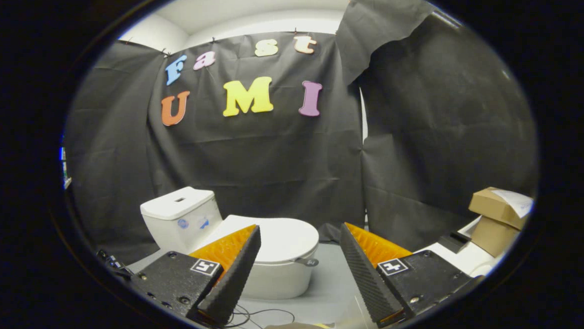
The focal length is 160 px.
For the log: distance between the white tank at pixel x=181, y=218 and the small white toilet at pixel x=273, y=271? 37.0 centimeters
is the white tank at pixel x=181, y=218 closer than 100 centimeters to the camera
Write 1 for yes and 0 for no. 1
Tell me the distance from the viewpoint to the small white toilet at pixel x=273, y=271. 38.5 centimeters
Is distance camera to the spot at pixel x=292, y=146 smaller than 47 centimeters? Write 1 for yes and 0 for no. 0
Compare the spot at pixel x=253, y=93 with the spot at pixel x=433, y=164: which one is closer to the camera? the spot at pixel x=433, y=164
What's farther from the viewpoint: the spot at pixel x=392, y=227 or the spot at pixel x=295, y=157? the spot at pixel x=295, y=157
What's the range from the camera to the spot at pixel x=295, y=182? 119.4 centimeters
